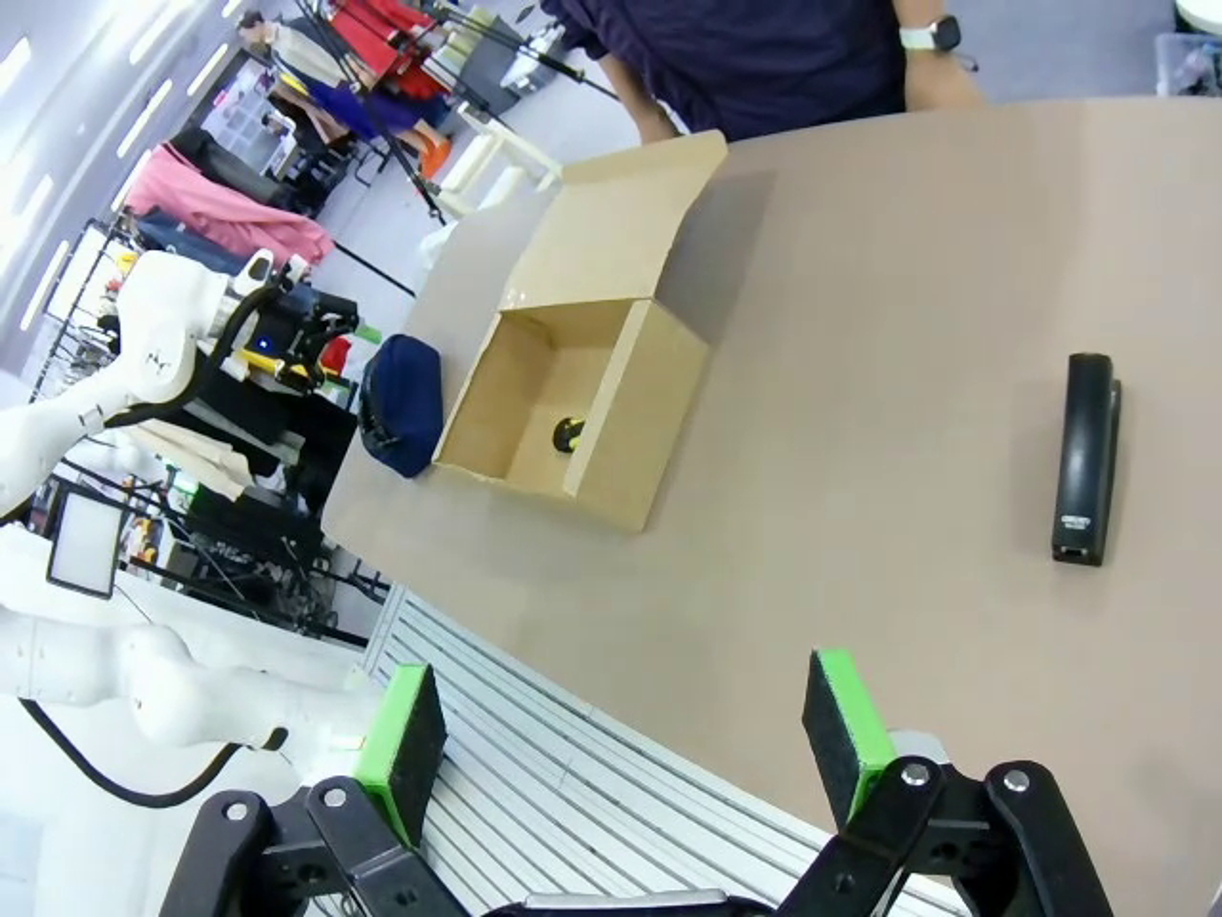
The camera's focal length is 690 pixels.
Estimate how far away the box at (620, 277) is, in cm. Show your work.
Physical size ~ 38.9 cm
Edges: (537, 495), (672, 142)
Size in the image = sqrt((672 - 537)**2 + (495 - 142)**2) = 378 px
Distance from the camera = focal length * physical size / size in the image = 690 * 38.9 / 378 = 71.0 cm
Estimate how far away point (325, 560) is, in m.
3.123
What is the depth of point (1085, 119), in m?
0.417
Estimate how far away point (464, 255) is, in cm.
107.8
